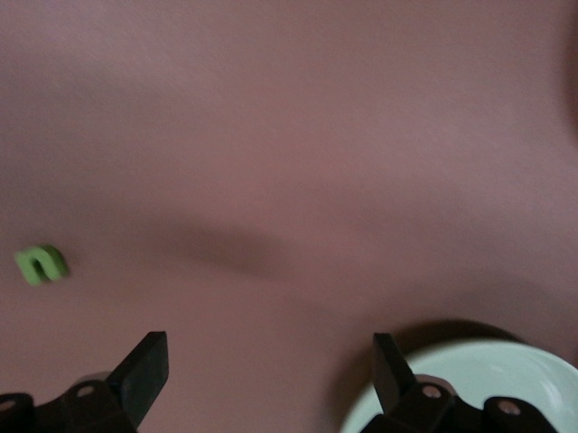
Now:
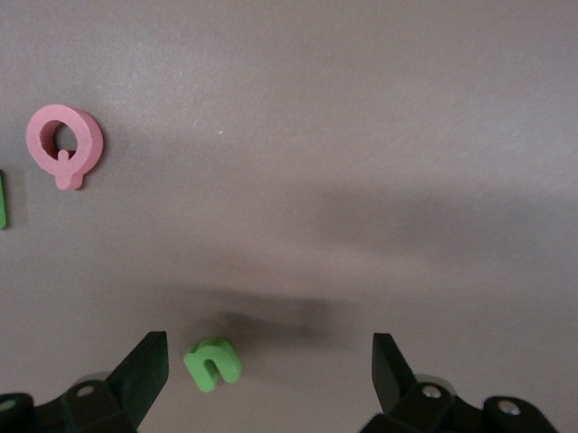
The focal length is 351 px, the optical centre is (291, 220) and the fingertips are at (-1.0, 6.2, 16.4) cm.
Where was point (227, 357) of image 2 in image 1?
[50, 260]
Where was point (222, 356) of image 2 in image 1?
[46, 259]
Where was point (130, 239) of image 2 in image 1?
out of view
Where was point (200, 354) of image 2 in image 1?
[27, 254]
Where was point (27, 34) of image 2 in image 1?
out of view
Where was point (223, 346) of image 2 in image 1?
[50, 252]
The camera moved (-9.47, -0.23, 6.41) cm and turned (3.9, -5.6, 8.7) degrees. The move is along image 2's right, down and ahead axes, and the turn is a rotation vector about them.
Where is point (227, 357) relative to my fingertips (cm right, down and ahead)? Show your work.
In image 1: (50, 260)
Lens distortion: small
Without the rotation = (50, 260) rotated by (-3.9, 5.6, -8.7) degrees = (105, 313)
Shift in x = 105 − 227 = -122 px
Pixels from centre = 105 − 291 = -186 px
Depth = (focal length × move right − pixels from centre × move ahead) / shift = (351 × (-9.47) − (-186) × 6.41) / (-122) = (-3323.97 − (-1192.26)) / (-122) = -2131.71 / (-122) = 17.5 cm
Right of the camera = (x − centre x) × depth / focal length = (227 − 291) × 17.5 / 351 = -3.2 cm
Down from the camera = (y − centre y) × depth / focal length = (357 − 220) × 17.5 / 351 = 6.8 cm
Offset = (right, down, depth) − fingertips = (-3.2, 6.8, 17.5) − (-1.0, 6.2, 16.4) = (-2.2, 0.6, 1.1) cm
Between the fingers? maybe
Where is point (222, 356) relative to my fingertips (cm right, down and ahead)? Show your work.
In image 1: (46, 259)
Lens distortion: small
Without the rotation = (46, 259) rotated by (-3.9, 5.6, -8.7) degrees = (101, 313)
Shift in x = 101 − 222 = -121 px
Pixels from centre = 101 − 291 = -190 px
Depth = (focal length × move right − pixels from centre × move ahead) / shift = (351 × (-9.47) − (-190) × 6.41) / (-121) = (-3323.97 − (-1217.9)) / (-121) = -2106.07 / (-121) = 17.4 cm
Right of the camera = (x − centre x) × depth / focal length = (222 − 291) × 17.4 / 351 = -3.4 cm
Down from the camera = (y − centre y) × depth / focal length = (356 − 220) × 17.4 / 351 = 6.7 cm
Offset = (right, down, depth) − fingertips = (-3.4, 6.7, 17.4) − (-1.0, 6.2, 16.4) = (-2.4, 0.5, 1.0) cm
Between the fingers? maybe
